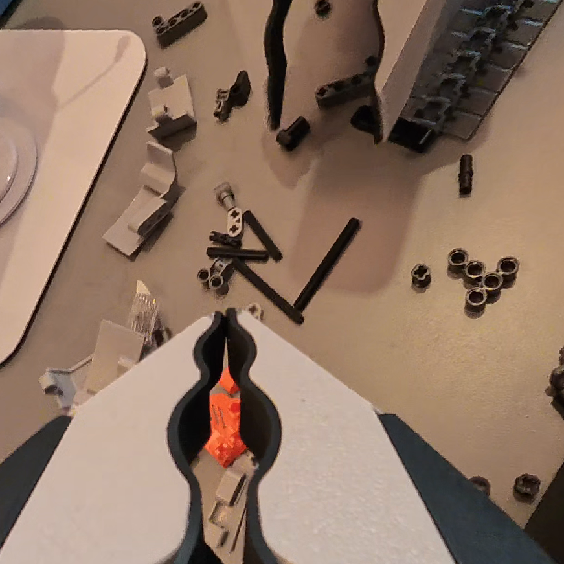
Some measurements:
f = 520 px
1. Give me the depth of the spot at [57, 371].
0.245 m.
2. how far between the spot at [441, 406] and the spot at [57, 371]
0.178 m.
3. Could you estimate how far the spot at [499, 98] is from the camera?
0.253 m.
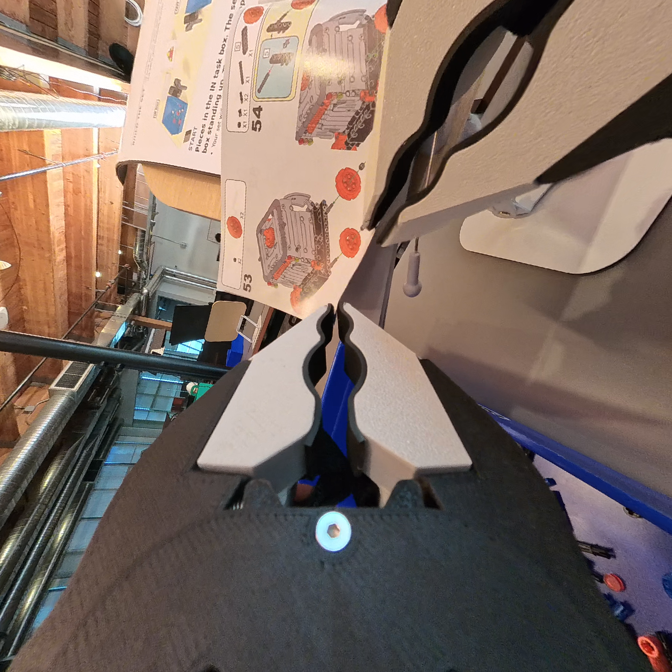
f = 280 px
4. Give me the depth of the spot at [13, 382].
3.766 m.
5. how far between the spot at [225, 180] and the spot at [256, 167]
0.027 m.
6. Could you estimate how far the spot at [225, 180] is from the camera?
0.185 m.
